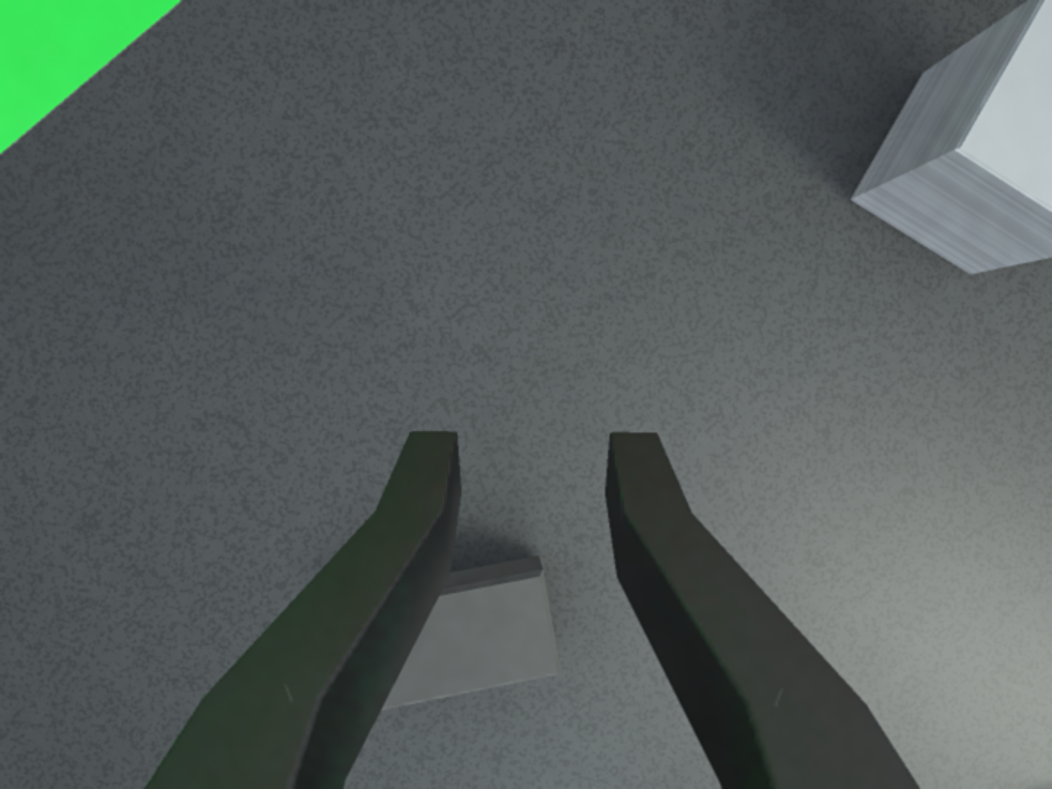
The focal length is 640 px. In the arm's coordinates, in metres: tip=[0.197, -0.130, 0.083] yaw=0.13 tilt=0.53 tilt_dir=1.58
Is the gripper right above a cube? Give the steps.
Cube: at (975, 149)
Spot straight below the gripper: (517, 434)
Error right in the image ≈ 0.106 m
Error up in the image ≈ 0.072 m
Image right, in the arm's axes = (cos(yaw), sin(yaw)) = (cos(0.13), sin(0.13)) = (0.992, 0.130)
Image up, in the arm's axes = (-sin(yaw), cos(yaw)) = (-0.130, 0.992)
Move = error right × image right + error up × image up = 0.106 × (0.992, 0.130) + 0.072 × (-0.130, 0.992) = (0.096, 0.085) m
New position = tip + move = (0.197, -0.130) + (0.096, 0.085) = (0.293, -0.045) m
Distance to move = √(0.096² + 0.085²) = 0.128 m
Lined up (within 0.02 m)? 0.128 ≥ 0.02, so no
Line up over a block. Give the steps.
Block: at (481, 634)
Spot straight below the gripper: (517, 434)
Error right in the image ≈ -0.010 m
Error up in the image ≈ -0.054 m
Image right, in the arm's axes = (cos(yaw), sin(yaw)) = (cos(0.13), sin(0.13)) = (0.992, 0.130)
Image up, in the arm's axes = (-sin(yaw), cos(yaw)) = (-0.130, 0.992)
Move = error right × image right + error up × image up = -0.010 × (0.992, 0.130) + (-0.054) × (-0.130, 0.992) = (-0.003, -0.055) m
New position = tip + move = (0.197, -0.130) + (-0.003, -0.055) = (0.194, -0.185) m
Distance to move = √((-0.003)² + (-0.055)²) = 0.055 m
Lined up before moving (within 0.02 m)? 0.055 ≥ 0.02, so no
